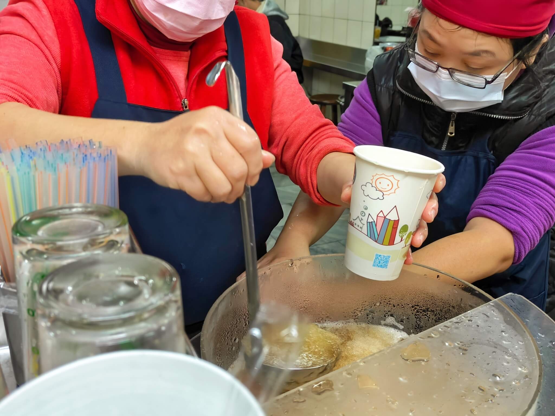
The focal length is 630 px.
Longest visible extent of the white paper cup @ (386, 208)? Tell me briefly. Answer: Somewhere around 13.2 cm.
For the white face mask @ (457, 90) and the white paper cup @ (386, 208), which is farther from the camera? Answer in a sentence. Answer: It's the white face mask.
